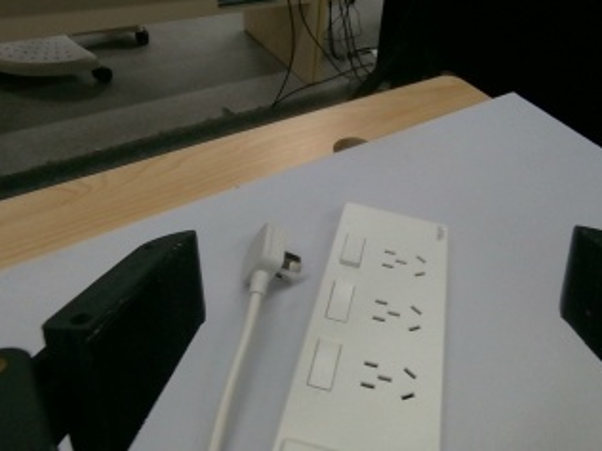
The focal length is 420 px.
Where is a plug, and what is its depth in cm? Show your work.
Pixel: (269, 261)
Edge pixels: (242, 274), (285, 248)
Apparent size = √((285 - 242)² + (274 - 248)²) = 50 px
True size ≈ 3.5 cm
Distance = focal length · true size / apparent size = 420 · 3.5 / 50 = 29.4 cm
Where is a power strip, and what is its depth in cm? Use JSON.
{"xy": [364, 394], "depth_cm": 22.9}
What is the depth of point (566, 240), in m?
0.368
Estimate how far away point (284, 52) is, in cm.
177.5
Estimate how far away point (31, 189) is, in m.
1.167
